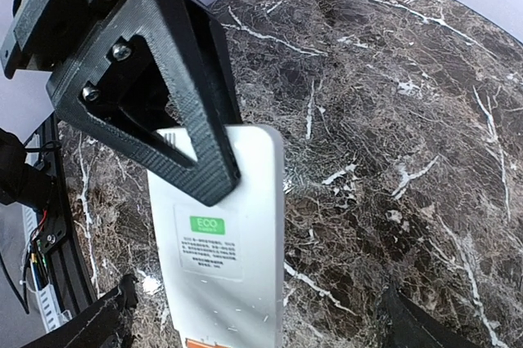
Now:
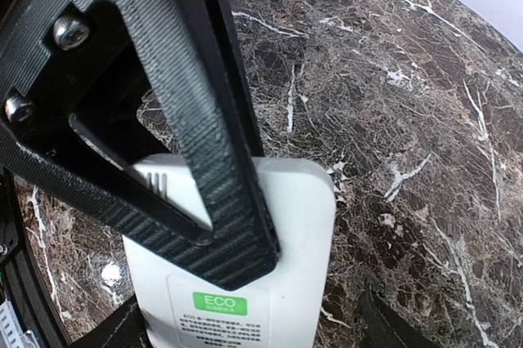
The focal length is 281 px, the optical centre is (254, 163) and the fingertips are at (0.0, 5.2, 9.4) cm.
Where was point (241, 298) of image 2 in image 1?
[220, 218]
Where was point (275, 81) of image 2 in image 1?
[297, 95]
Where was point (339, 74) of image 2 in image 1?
[353, 87]
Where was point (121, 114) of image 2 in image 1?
[153, 106]
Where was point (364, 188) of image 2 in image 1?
[373, 187]
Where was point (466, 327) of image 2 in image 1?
[474, 324]
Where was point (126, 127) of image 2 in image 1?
[156, 114]
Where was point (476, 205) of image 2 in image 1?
[484, 204]
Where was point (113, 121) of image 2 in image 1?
[147, 109]
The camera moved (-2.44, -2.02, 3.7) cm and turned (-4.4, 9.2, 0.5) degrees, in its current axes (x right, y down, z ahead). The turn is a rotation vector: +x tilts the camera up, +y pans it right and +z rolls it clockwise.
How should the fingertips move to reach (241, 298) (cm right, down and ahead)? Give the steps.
In image 1: (220, 218)
Lens distortion: too large to triangulate
Estimated depth ≈ 6.6 cm
Right of the camera ≈ -0.3 cm
Down from the camera ≈ 3.5 cm
Offset = (right, down, depth) − fingertips = (-0.3, 3.5, 6.6) − (0.0, 5.2, 9.4) = (-0.3, -1.7, -2.8) cm
Between the fingers? no
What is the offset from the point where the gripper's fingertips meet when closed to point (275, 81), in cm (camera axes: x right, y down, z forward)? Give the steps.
In image 1: (297, 95)
Lens distortion: small
Corrected for the turn = (297, 95) rotated by (4.4, -9.2, -0.5) degrees = (251, 72)
Shift in x = 251 − 275 = -24 px
Pixels from centre = 251 − 254 = -3 px
Depth = (focal length × move right − pixels from centre × move ahead) / shift = (281 × (-2.44) − (-3) × 3.7) / (-24) = (-685.64 − (-11.1)) / (-24) = -674.54 / (-24) = 28.1 cm
Right of the camera ≈ 2.2 cm
Down from the camera ≈ -8.5 cm
Offset = (right, down, depth) − fingertips = (2.2, -8.5, 28.1) − (0.0, 5.2, 9.4) = (2.2, -13.7, 18.7) cm
Between the fingers? no
